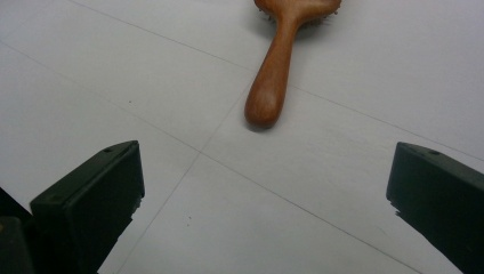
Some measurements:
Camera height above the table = 18.3 cm
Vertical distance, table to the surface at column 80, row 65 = 0.0 cm
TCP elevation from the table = 7.9 cm
